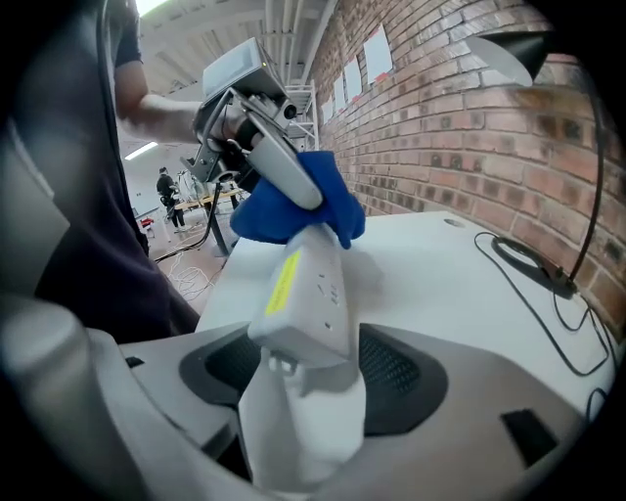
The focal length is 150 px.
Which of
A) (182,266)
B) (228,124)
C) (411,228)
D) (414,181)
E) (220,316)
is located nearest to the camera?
(228,124)

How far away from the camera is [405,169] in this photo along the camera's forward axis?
515 millimetres

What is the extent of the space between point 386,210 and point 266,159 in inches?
29.22

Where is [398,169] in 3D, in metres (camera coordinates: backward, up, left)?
(-0.552, 0.346, -0.383)

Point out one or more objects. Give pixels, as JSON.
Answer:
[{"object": "power strip", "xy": [303, 295]}]

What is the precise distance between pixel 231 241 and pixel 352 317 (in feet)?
7.272

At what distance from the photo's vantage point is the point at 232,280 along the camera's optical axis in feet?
0.565

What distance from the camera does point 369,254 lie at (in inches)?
8.04

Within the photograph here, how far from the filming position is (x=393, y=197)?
2.062 ft

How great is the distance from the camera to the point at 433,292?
131 millimetres

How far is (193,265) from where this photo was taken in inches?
61.76

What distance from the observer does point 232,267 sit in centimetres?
19.6

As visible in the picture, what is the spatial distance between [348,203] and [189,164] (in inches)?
7.03

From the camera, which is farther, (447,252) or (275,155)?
(447,252)

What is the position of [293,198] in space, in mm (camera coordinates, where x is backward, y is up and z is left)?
(-120, 42, 15)

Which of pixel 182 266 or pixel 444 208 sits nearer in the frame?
pixel 444 208

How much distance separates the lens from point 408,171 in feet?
1.644

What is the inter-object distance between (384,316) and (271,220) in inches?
5.47
